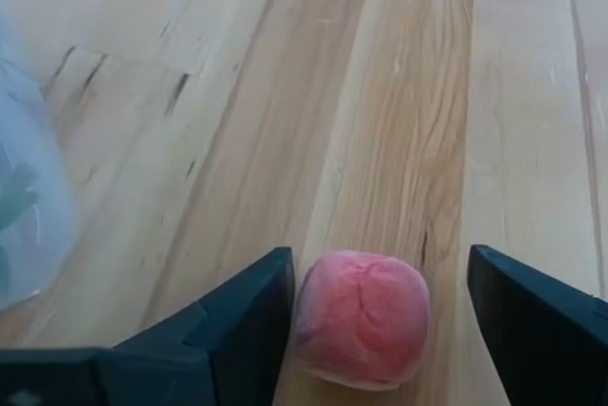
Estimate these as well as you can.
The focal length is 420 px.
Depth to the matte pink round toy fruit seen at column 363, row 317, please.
9.2 centimetres
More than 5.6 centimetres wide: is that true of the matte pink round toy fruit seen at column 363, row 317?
no
